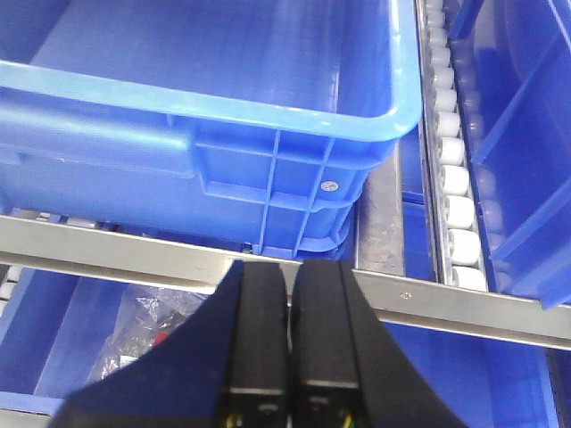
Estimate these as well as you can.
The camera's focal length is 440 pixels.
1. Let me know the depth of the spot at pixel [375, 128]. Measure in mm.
I'd say 214 mm.
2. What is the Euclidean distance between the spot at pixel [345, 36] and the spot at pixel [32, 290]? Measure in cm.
About 62.7 cm apart.
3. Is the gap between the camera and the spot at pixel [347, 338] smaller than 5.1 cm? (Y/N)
N
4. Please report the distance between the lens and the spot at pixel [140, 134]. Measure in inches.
Around 8.7 in.
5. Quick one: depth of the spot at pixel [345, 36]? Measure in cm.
Close to 45.6 cm.
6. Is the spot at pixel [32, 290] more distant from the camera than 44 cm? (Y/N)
Y
